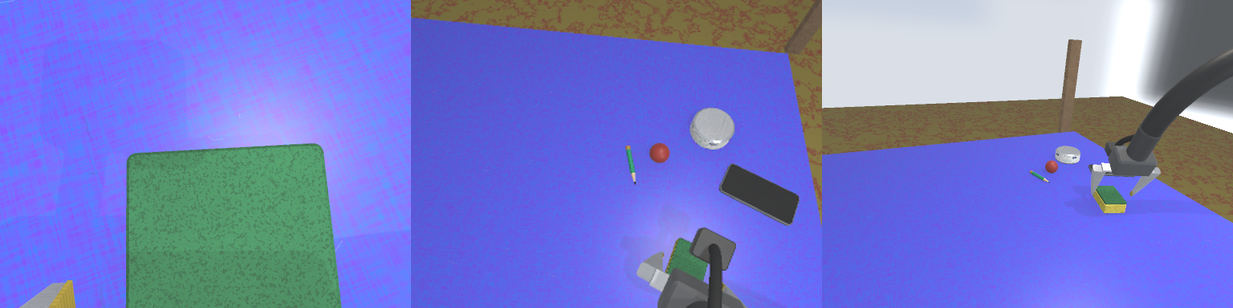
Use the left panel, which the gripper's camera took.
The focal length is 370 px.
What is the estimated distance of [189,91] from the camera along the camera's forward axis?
14.6cm

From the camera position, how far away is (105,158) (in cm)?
14.2

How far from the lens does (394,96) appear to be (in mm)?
140

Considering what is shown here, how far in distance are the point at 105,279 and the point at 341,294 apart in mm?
83

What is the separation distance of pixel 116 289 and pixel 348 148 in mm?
98

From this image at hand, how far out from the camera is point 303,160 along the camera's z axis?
104 millimetres

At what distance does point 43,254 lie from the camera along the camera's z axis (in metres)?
0.14

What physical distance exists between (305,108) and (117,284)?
0.09 meters

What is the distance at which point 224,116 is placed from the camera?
14.2cm

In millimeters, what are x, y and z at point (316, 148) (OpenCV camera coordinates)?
(32, -2, 105)

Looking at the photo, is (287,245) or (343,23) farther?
(343,23)

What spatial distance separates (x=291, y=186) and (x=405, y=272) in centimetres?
6.0

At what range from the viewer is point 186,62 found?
14.8cm

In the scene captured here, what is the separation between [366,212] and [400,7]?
0.09 metres

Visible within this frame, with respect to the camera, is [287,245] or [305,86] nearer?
[287,245]

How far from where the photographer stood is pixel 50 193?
0.459 feet

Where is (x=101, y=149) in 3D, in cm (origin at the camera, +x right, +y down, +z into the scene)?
(-4.0, -0.2, 14.2)

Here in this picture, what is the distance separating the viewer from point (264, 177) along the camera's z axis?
0.341 ft

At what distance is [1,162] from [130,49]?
0.215ft

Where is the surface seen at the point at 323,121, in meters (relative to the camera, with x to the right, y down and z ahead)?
(0.045, -0.013, 0.140)
